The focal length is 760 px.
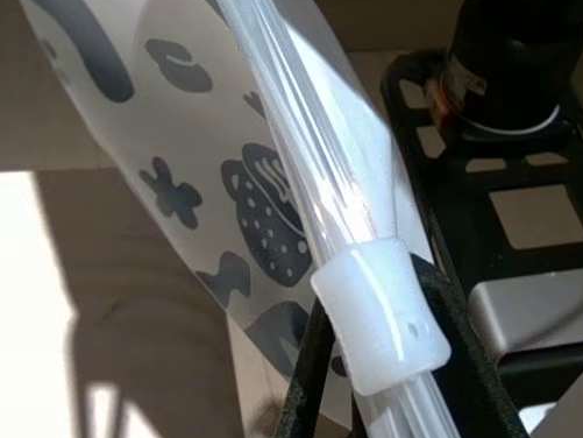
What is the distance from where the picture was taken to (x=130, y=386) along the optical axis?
0.814ft

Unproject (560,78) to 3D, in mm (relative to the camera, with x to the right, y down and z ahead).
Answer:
(180, -93, 511)

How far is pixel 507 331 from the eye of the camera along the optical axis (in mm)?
436

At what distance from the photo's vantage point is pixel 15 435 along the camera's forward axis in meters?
0.233

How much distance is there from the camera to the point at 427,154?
534mm

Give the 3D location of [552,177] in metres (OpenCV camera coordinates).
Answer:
(0.183, -0.028, 0.532)

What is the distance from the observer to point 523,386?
426 mm

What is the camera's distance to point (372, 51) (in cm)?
156.6

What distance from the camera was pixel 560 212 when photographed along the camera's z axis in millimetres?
519

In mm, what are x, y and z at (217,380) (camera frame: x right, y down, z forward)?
(-25, 55, 254)

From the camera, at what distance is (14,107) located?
1.385 m

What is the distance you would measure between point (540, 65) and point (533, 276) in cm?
13.8

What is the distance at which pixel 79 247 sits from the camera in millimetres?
282
